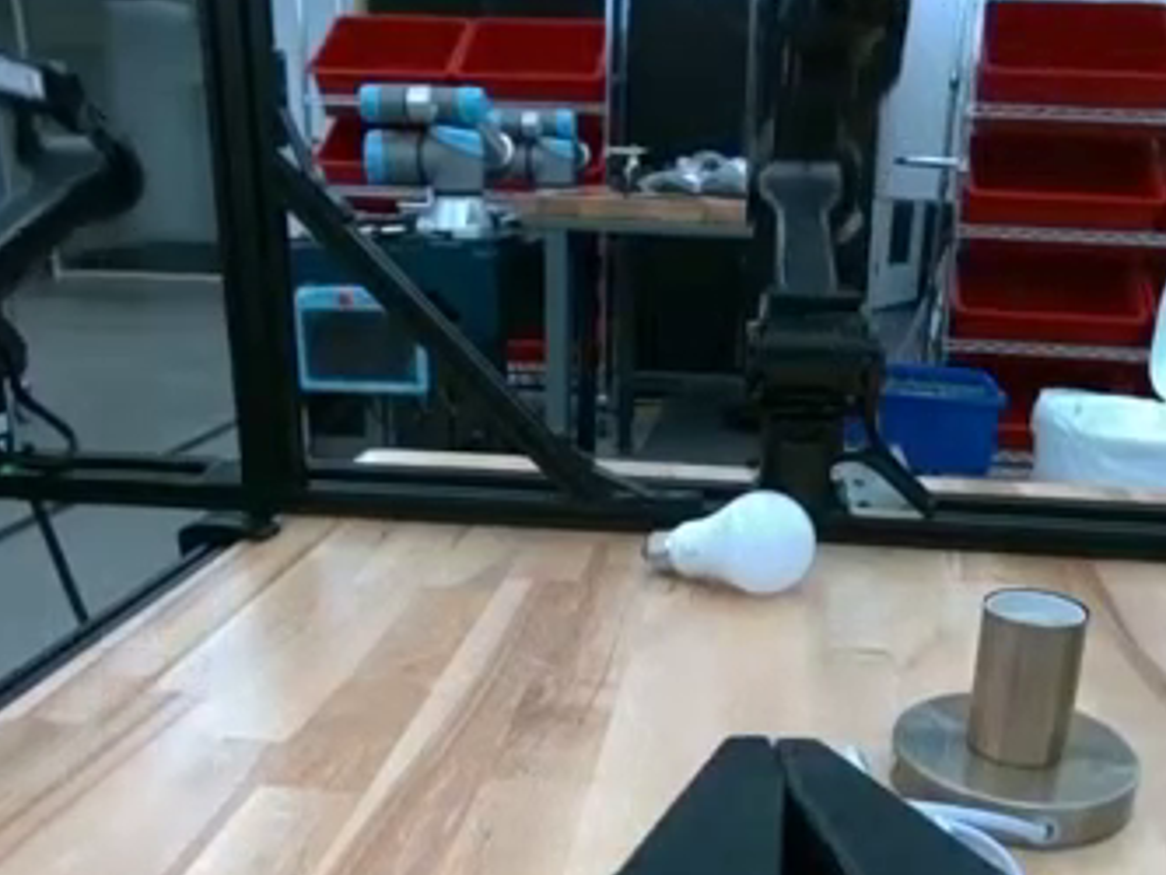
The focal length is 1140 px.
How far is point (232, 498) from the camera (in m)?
0.746
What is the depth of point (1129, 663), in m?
0.577
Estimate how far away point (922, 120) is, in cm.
333.1
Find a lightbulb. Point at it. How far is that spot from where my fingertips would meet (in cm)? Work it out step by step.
Where the fingertips would meet: pixel (773, 773), depth ~ 10.9 cm
Lightbulb: pixel (744, 547), depth ~ 64.2 cm
Ahead = object depth - fingertip depth = 64.2 - 10.9 = 53.3 cm
Right of the fingertips ~ 3.5 cm
Down from the fingertips ~ -3.6 cm
Distance = sqrt(ahead**2 + right**2 + down**2) = sqrt(53.3**2 + 3.5**2 + (-3.6)**2) = 53.5 cm
